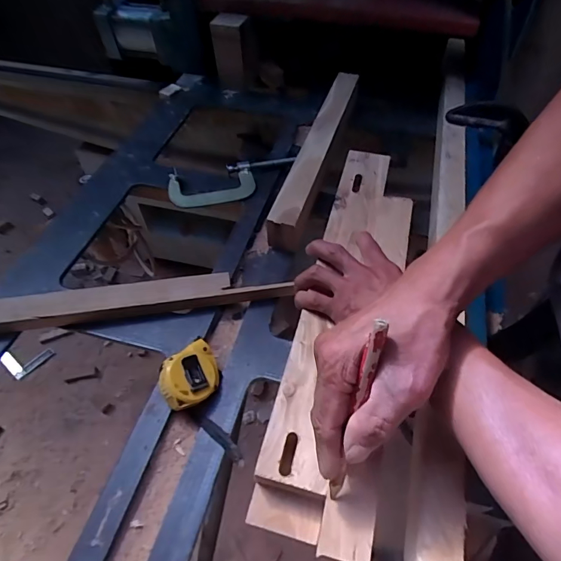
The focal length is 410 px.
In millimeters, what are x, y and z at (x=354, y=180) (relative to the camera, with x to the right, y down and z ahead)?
(99, -133, 534)

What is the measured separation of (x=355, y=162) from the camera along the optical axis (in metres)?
0.554

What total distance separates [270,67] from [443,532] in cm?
76.4

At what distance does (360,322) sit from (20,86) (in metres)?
1.153

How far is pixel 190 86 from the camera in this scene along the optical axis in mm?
779

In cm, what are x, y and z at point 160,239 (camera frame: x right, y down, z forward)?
(-39.7, -13.9, 136.5)

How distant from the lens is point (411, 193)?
38.44 inches

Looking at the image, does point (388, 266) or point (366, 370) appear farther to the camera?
point (388, 266)

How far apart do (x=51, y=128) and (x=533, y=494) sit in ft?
4.236

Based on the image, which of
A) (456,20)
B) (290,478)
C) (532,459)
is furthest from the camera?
(456,20)

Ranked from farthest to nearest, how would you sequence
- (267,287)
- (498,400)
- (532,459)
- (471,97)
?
(471,97)
(267,287)
(498,400)
(532,459)

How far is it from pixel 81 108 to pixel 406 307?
41.14 inches

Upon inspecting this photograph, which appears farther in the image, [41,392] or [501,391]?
[41,392]

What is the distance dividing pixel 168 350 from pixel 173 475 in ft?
0.414

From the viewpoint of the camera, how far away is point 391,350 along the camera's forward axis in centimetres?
25.5

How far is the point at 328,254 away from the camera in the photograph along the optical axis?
0.427m

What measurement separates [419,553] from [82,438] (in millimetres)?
1158

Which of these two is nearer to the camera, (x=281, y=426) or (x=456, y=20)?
(x=281, y=426)

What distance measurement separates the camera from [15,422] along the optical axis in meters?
1.238

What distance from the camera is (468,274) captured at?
0.272 meters

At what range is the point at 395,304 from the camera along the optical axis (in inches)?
10.96

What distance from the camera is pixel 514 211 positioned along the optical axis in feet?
0.896

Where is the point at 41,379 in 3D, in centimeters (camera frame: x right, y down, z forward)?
(-73.4, 30.3, 129.7)
